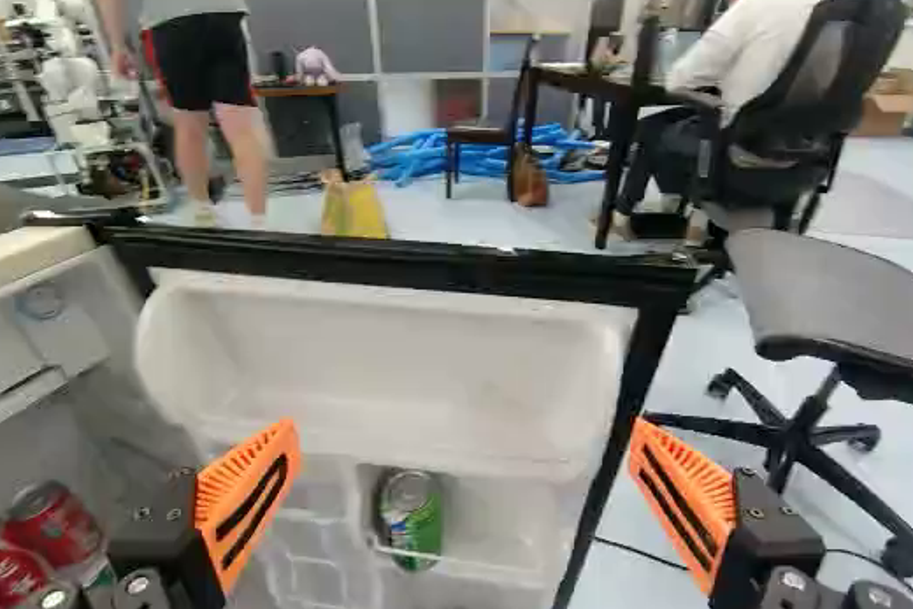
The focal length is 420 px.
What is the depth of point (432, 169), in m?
3.209
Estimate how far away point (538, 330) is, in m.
0.321
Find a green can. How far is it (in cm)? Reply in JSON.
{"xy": [409, 509], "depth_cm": 42.7}
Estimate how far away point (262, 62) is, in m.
2.752
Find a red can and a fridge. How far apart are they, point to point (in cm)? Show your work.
Red can: at (51, 525), depth ≈ 46.3 cm
Fridge: at (93, 355), depth ≈ 44.9 cm
Difference in the image plane ≈ 20.7 cm
Depth difference = 46.3 − 44.9 = 1.4 cm
Straight-line distance = √(difference in the image plane² + depth difference²) = √(20.7² + 1.4²) = 20.7 cm
